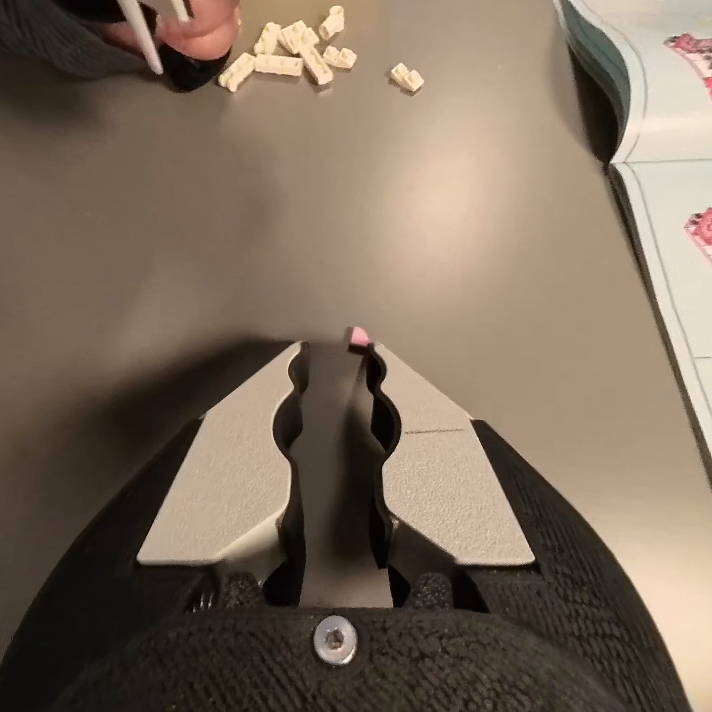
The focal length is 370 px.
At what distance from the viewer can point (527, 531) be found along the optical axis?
0.068 m

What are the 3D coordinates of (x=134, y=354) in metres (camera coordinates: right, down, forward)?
(-0.093, 0.000, 0.151)

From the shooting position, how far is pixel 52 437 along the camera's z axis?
13.8 centimetres

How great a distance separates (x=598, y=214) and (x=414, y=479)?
0.173 m

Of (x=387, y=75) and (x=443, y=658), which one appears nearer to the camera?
(x=443, y=658)

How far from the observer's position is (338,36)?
222mm

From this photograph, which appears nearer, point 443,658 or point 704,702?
point 443,658

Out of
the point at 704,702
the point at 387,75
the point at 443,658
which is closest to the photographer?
the point at 443,658

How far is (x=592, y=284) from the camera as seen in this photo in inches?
6.80

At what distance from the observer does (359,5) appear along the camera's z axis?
232 mm

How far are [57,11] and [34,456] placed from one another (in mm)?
187

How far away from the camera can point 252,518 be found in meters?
0.068

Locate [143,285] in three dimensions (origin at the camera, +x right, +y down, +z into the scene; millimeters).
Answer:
(-94, -30, 163)

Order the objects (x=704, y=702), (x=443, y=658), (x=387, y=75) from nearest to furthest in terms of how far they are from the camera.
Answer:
(x=443, y=658) < (x=704, y=702) < (x=387, y=75)

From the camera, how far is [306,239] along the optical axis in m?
0.175

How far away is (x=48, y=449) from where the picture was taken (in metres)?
0.136

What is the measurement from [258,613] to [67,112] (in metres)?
0.257

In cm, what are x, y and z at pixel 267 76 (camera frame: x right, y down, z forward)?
(-4.9, -14.8, 21.0)

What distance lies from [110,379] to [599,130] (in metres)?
0.261

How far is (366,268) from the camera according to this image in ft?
0.561

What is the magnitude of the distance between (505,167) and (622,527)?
0.166 meters

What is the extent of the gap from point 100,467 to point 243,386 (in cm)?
7.8
